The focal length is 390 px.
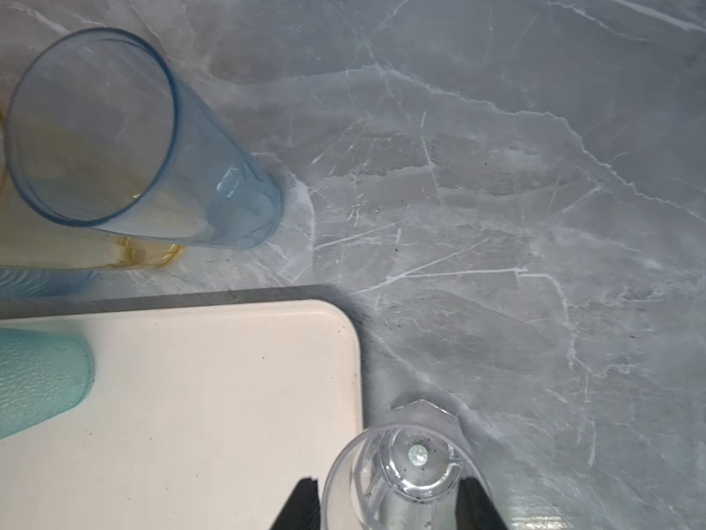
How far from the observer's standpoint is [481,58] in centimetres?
28.2

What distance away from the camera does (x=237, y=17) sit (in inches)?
13.39

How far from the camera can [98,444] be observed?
1.076 feet

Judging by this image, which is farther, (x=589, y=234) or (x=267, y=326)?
(x=267, y=326)

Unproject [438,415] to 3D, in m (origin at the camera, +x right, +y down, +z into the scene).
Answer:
(0.060, 0.098, 0.263)

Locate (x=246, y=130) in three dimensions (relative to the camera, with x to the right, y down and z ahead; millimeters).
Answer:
(-83, -100, 327)

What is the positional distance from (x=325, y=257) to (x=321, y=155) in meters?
0.075

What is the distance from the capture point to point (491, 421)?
25.4 cm

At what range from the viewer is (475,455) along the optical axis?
0.255 meters

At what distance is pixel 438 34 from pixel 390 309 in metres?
0.197

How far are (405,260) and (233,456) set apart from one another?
187 mm

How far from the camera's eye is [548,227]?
257mm

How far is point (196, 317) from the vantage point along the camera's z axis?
316 millimetres

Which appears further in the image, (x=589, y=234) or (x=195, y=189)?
(x=589, y=234)

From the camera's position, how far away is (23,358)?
0.281 m

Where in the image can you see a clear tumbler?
(415,463)

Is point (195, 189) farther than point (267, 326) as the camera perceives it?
No

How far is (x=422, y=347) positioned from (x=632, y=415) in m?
0.142
